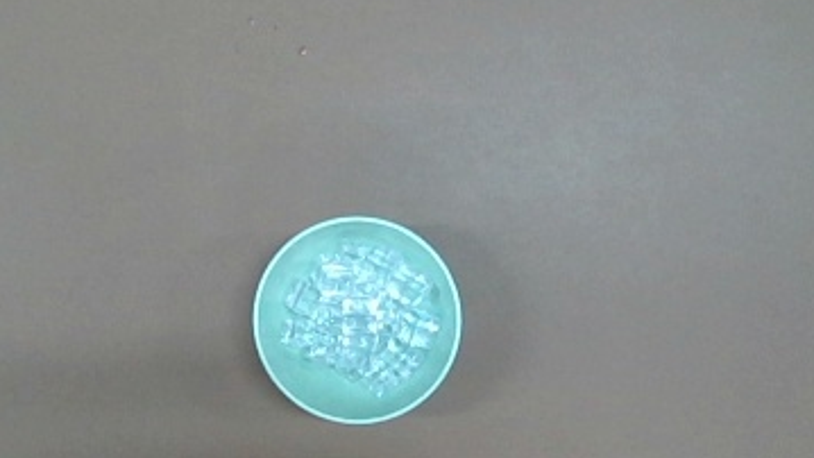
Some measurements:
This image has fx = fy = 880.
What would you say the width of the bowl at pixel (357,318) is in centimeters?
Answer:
13.7 cm
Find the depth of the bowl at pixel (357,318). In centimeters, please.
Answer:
59.7 cm
